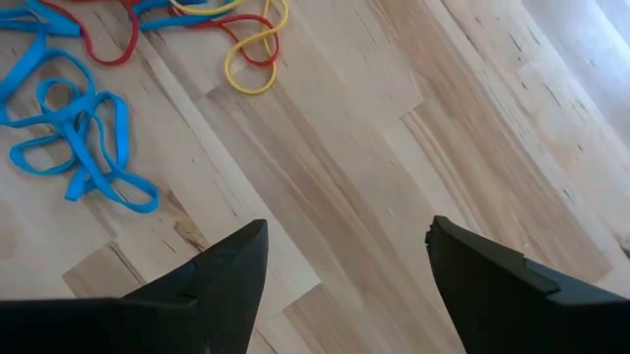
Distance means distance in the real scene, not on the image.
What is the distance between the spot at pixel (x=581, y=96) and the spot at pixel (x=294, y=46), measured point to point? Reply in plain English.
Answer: That's roughly 20.0 cm.
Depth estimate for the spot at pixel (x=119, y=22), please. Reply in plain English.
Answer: Estimated at 20.7 cm.
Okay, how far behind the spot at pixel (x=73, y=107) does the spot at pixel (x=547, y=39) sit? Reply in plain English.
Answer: by 3.1 cm
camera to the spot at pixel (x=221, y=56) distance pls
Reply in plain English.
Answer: Roughly 21.0 cm.
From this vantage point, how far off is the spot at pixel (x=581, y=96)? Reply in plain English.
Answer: It's 21.9 cm away.
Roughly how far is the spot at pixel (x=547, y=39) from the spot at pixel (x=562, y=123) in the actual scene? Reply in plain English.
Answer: Straight line: 5.9 cm.
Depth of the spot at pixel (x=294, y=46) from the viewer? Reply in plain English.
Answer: Maybe 21.2 cm.
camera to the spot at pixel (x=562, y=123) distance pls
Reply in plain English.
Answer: Somewhere near 21.8 cm.
